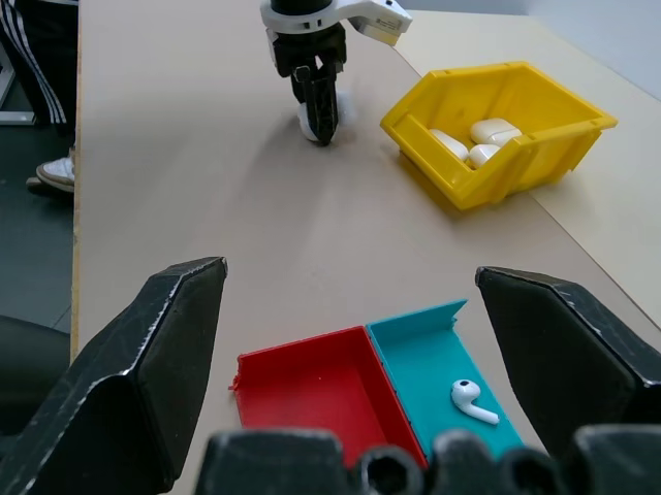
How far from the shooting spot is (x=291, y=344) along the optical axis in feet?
0.678

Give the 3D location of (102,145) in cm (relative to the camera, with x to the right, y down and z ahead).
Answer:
(-19.0, -8.6, 34.7)

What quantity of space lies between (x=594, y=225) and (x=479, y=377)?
22.3 centimetres

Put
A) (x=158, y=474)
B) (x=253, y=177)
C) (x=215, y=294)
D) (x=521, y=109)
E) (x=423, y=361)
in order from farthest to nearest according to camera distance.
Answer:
(x=521, y=109), (x=253, y=177), (x=423, y=361), (x=215, y=294), (x=158, y=474)

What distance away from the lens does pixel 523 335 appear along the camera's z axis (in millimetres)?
83

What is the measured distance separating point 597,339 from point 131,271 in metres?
0.262

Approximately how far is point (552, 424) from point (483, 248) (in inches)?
10.76

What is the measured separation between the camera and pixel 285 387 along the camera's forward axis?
8.79 inches

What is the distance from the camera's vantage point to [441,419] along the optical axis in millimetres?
228

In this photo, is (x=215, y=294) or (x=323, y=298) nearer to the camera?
(x=215, y=294)

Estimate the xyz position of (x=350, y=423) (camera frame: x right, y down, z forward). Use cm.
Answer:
(1.4, 9.4, 21.7)

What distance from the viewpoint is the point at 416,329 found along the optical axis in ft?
0.834

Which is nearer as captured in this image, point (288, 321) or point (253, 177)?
point (288, 321)

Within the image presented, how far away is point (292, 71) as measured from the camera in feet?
1.149

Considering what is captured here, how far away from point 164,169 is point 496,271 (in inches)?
12.03

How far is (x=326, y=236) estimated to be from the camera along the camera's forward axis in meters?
0.314

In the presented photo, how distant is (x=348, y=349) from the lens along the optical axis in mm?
231
